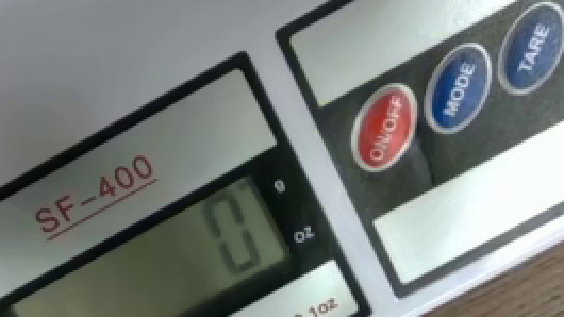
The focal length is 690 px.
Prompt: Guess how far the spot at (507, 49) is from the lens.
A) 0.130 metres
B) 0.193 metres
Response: A

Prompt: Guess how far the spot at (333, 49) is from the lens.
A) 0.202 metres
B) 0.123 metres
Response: B

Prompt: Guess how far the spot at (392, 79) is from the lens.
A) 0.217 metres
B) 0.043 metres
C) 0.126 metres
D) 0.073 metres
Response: C

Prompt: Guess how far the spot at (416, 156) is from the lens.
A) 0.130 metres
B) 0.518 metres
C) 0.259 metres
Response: A

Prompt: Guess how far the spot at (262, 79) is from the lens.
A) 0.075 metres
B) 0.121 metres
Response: B

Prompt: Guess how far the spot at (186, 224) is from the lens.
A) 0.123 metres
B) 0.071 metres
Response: A

